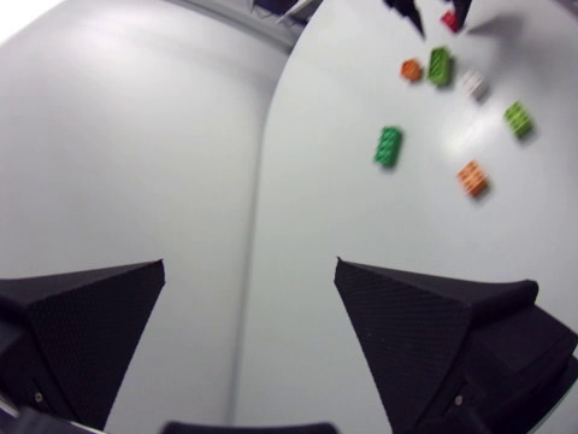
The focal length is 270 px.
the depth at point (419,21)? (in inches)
11.0 in

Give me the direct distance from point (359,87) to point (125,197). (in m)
0.619 m

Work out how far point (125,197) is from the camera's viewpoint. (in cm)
60.2 cm

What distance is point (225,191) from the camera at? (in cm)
80.4 cm

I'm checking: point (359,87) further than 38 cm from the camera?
yes

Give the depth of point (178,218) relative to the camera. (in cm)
67.6 cm

